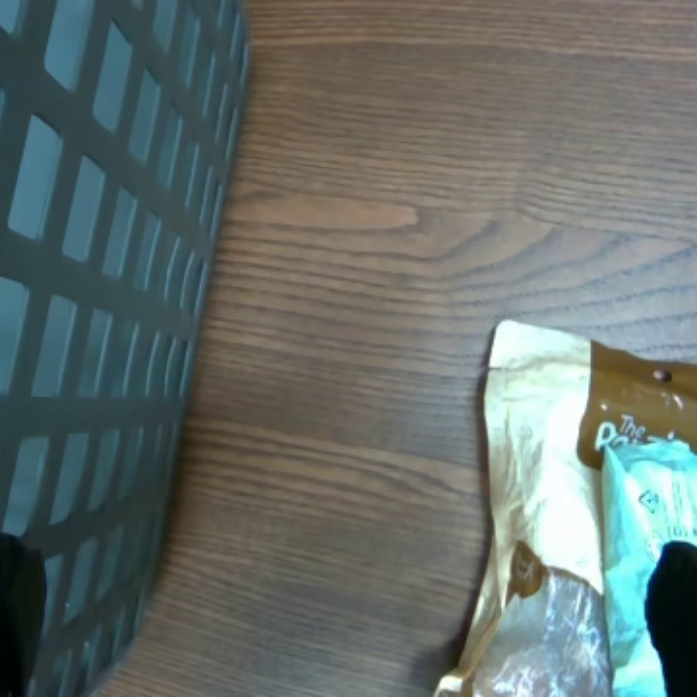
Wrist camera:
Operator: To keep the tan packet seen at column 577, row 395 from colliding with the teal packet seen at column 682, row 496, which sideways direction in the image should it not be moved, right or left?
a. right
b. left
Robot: a
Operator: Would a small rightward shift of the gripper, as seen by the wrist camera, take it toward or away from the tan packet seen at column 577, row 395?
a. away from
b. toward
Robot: b
